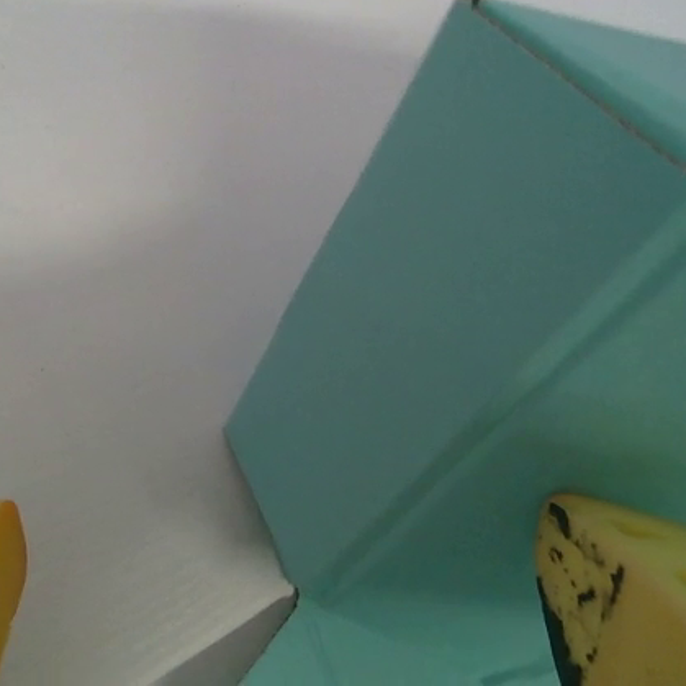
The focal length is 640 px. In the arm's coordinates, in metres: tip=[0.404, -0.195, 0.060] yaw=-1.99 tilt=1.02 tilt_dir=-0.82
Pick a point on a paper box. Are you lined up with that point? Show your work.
Paper box: pixel (490, 326)
Spot straight below the gripper: (161, 550)
Gap right in the image ≈ 0.007 m
Gap up in the image ≈ 0.021 m
Image right, in the arm's axes = (cos(yaw), sin(yaw)) = (cos(-1.99), sin(-1.99)) = (-0.407, -0.913)
Image up, in the arm's axes = (-sin(yaw), cos(yaw)) = (0.913, -0.407)
Move = gap right * image right + gap up * image up = 0.007 * (-0.407, -0.913) + 0.021 * (0.913, -0.407) = (0.016, -0.015) m
New position = tip + move = (0.404, -0.195) + (0.016, -0.015) = (0.420, -0.210) m
Distance to move = sqrt(0.016^2 + (-0.015)^2) = 0.022 m
Lined up (within 0.02 m)? 0.022 >= 0.02, so no
